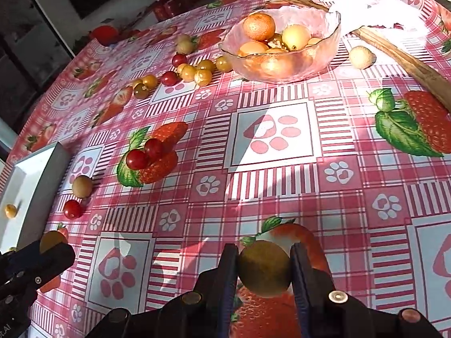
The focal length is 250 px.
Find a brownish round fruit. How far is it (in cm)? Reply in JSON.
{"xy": [263, 265], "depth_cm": 10.3}
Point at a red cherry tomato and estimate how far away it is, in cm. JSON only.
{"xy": [72, 209], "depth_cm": 20.4}
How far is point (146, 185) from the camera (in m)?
0.209
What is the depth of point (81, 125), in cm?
33.3
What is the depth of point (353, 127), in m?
0.183
